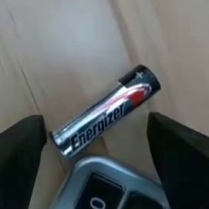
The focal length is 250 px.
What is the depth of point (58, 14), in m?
0.11
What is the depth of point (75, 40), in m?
0.11
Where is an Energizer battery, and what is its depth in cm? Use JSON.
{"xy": [107, 118], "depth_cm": 10.2}
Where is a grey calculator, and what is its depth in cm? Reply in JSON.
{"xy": [102, 192], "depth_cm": 9.7}
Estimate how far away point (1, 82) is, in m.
0.11
